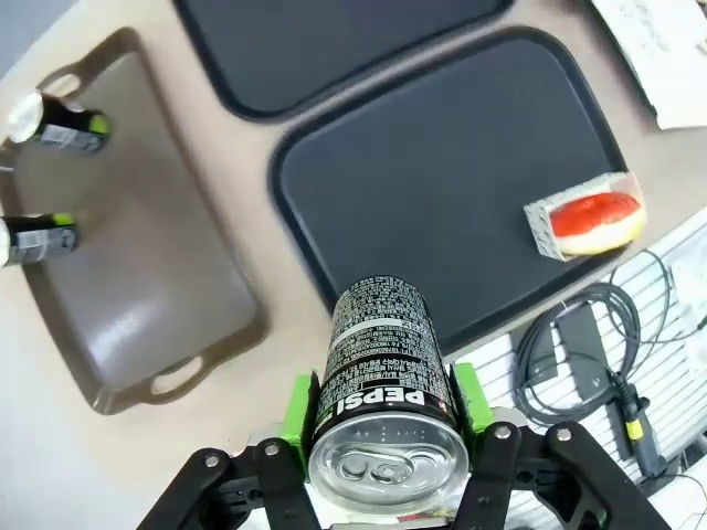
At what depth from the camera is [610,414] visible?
554mm

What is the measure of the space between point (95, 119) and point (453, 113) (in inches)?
14.74

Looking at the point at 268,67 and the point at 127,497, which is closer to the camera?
the point at 268,67

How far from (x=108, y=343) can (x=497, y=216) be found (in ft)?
1.51

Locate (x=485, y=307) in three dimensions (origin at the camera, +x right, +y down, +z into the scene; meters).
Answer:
(0.132, 0.037, 0.384)

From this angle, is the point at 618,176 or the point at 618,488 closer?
the point at 618,488

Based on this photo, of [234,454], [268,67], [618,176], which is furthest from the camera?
[234,454]

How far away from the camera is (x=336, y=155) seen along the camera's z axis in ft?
1.22

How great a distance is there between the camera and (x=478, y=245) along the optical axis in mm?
376

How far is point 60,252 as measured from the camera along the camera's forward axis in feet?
1.22

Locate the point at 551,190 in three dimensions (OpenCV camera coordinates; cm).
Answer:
(19.9, -8.0, 36.3)

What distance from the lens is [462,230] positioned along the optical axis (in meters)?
0.38

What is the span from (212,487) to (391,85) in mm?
363

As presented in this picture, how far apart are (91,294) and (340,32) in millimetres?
406

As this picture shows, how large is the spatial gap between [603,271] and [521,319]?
0.355 ft

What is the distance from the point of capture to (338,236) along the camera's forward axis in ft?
1.25

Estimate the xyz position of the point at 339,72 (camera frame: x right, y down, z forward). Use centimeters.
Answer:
(-1.3, -19.3, 35.8)

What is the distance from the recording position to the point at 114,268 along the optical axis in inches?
15.77

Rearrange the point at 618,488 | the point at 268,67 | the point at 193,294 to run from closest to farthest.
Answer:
1. the point at 618,488
2. the point at 268,67
3. the point at 193,294

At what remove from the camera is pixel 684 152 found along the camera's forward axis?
34.4 centimetres

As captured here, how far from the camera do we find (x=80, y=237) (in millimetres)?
398

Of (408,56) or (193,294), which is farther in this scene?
(193,294)

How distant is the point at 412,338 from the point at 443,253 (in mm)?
237
